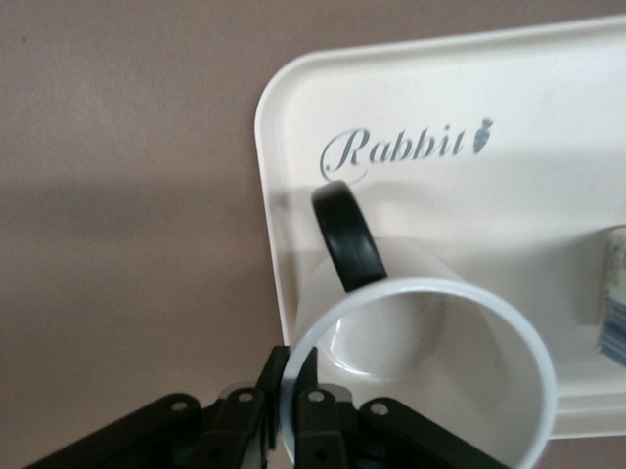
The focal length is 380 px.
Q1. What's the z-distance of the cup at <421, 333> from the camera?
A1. Around 20.4 centimetres.

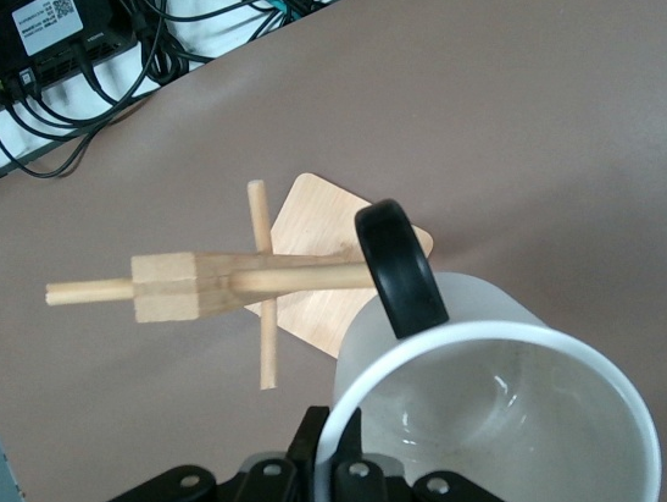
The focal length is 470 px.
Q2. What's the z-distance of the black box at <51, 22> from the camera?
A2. Around 58.2 centimetres.

